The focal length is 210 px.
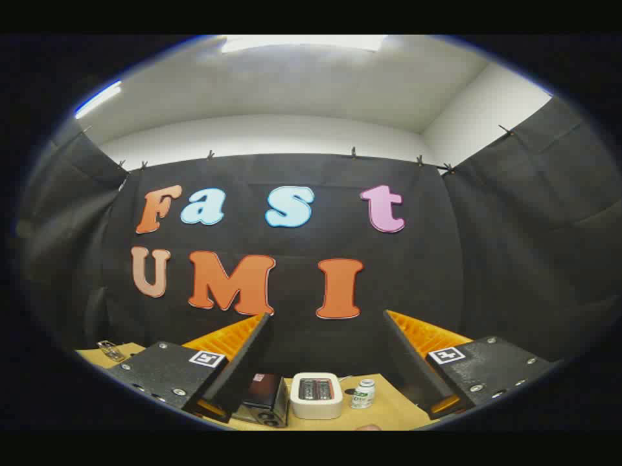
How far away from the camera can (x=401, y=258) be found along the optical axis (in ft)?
2.84

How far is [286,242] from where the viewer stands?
0.89m

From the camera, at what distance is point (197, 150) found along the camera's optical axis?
78.90 inches

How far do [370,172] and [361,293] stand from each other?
69.2cm

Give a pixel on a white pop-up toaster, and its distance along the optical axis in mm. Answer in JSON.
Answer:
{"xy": [316, 395], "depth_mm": 446}

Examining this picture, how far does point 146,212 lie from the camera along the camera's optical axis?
970mm

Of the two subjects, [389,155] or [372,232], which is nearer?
[372,232]

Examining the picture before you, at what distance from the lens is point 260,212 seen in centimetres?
94.3

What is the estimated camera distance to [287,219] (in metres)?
0.93

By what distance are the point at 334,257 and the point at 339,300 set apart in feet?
0.67

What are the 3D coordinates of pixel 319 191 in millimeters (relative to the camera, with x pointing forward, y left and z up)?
(982, -39, 222)

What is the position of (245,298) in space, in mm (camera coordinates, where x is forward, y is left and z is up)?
(799, 269, -300)

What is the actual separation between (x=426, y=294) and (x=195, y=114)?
10.905 feet

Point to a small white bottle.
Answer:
(363, 393)

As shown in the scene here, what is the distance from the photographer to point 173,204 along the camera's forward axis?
97.7 cm

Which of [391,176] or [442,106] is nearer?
[391,176]

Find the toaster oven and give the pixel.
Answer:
(264, 399)

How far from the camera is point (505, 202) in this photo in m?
0.66

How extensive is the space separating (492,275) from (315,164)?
1080 millimetres

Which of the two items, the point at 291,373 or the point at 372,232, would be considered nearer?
the point at 291,373
